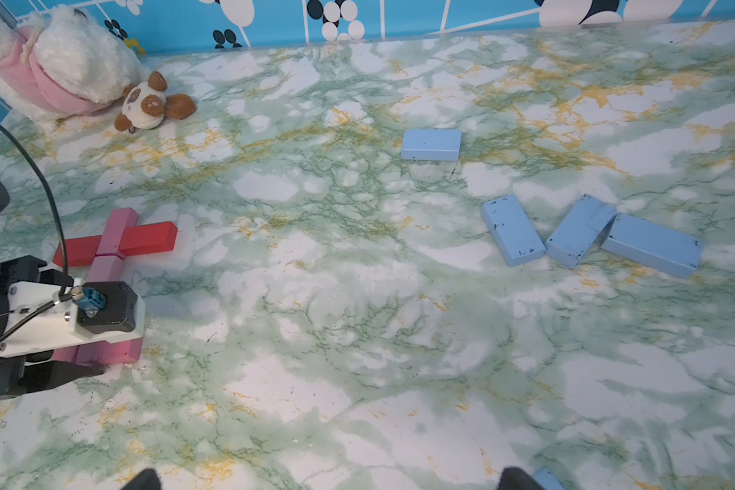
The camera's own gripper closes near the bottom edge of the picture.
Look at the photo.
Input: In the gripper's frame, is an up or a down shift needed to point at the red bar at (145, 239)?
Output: down
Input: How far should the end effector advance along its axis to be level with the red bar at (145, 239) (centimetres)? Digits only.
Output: 31.2
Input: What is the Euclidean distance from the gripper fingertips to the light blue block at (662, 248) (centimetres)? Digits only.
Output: 33.8
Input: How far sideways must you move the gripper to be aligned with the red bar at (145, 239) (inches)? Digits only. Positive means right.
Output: -8.0
